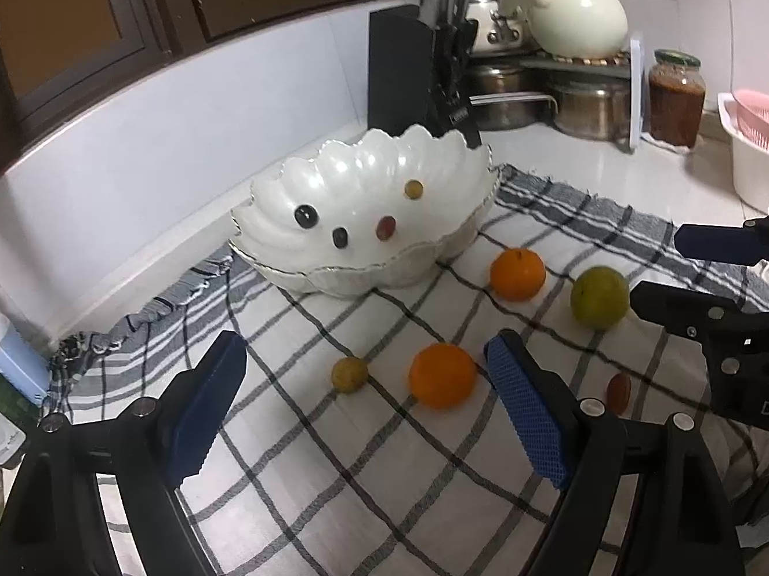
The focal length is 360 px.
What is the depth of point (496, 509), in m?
0.152
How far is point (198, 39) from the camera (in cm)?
41.6
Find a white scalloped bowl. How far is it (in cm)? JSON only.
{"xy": [446, 217], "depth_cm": 37.5}
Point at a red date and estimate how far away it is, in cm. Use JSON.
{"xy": [618, 392], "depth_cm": 17.3}
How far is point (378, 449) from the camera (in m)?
0.204
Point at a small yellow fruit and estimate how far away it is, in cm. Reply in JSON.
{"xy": [350, 374], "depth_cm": 24.0}
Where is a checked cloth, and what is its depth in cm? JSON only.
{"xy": [382, 483], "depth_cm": 18.4}
